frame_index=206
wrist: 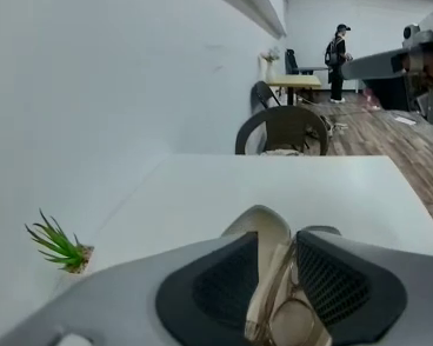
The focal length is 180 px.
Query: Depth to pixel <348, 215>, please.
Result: 23.0 centimeters
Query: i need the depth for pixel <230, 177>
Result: 40.3 centimeters
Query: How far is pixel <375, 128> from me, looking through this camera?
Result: 159.5 centimeters
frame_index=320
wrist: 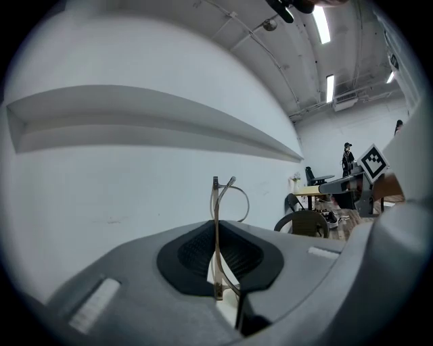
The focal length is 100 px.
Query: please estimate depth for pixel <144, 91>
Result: 27.3 centimeters
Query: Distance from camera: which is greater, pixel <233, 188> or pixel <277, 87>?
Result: pixel <277, 87>
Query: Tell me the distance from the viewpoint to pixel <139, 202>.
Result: 33.3 centimeters
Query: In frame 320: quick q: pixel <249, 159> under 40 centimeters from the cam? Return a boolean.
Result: false
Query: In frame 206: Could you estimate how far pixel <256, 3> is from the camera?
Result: 106.1 centimeters
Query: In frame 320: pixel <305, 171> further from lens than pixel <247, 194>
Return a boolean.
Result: true
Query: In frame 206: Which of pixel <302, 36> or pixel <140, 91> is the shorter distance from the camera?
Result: pixel <140, 91>
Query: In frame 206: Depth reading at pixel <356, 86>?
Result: 273.5 centimeters
